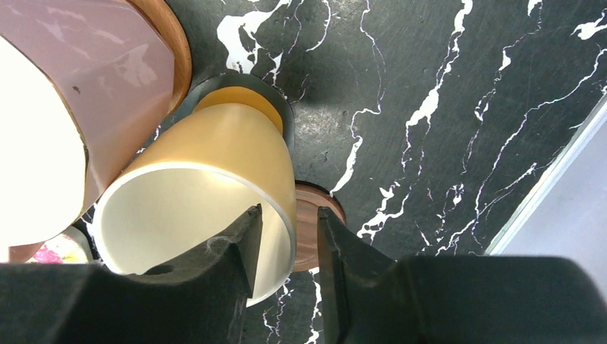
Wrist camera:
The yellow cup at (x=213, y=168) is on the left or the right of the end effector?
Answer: Left
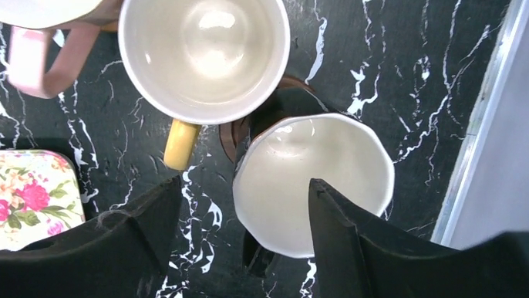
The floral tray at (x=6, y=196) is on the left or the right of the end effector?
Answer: Left
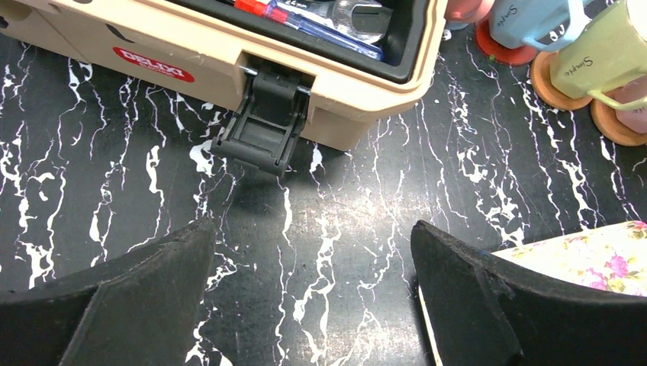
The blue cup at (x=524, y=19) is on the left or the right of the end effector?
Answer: Right
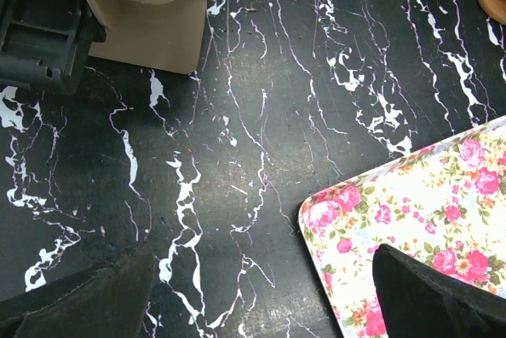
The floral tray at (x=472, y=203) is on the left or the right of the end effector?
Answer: Right
